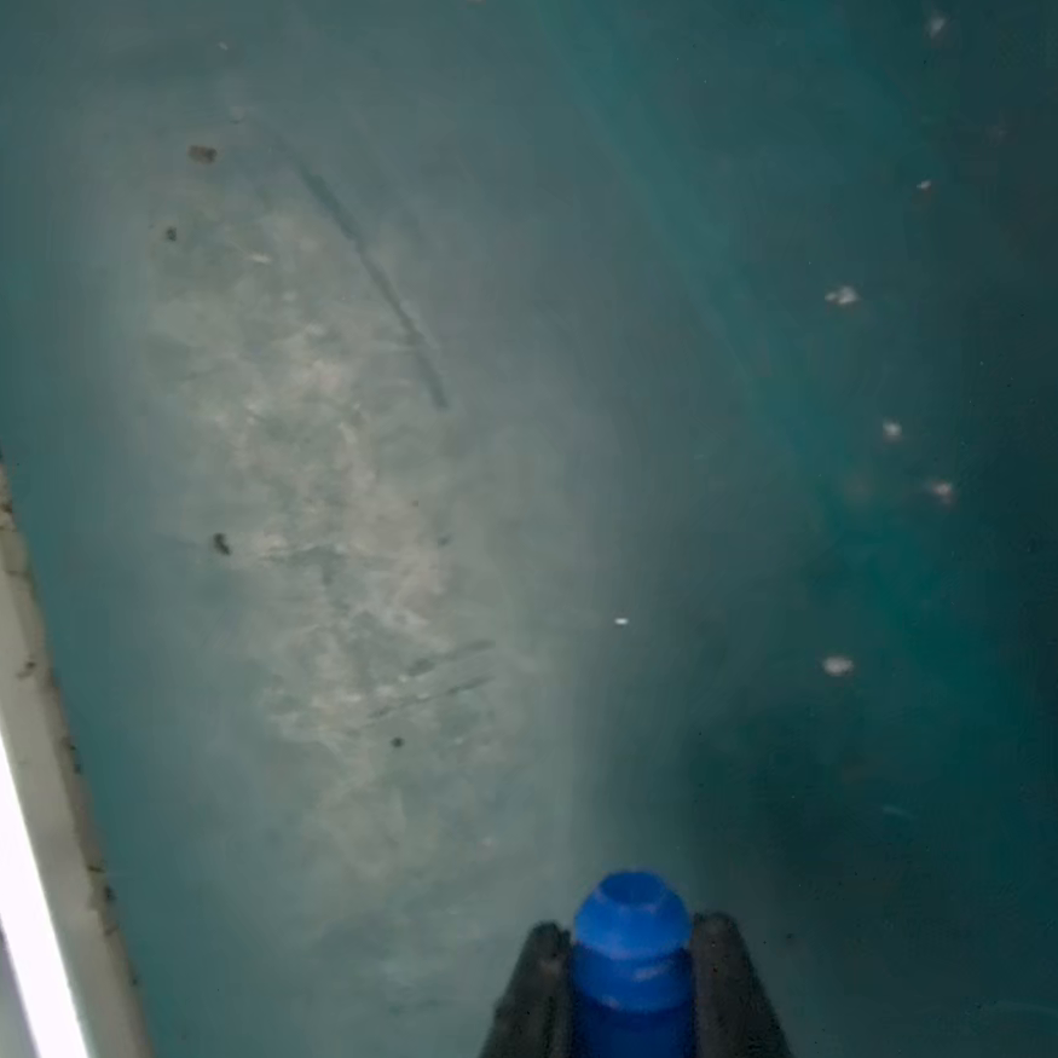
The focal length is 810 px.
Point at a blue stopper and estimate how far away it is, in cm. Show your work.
Location: (631, 931)
Edge pixels: (576, 1009), (691, 1009)
Size in the image = 691 − 576 = 115 px
Physical size ≈ 1.2 cm
Distance from the camera = focal length × physical size ÷ size in the image = 810 × 1.2 ÷ 115 = 8.5 cm
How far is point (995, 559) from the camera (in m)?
0.13
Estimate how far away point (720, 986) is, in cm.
8.2
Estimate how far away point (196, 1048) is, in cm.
14.2
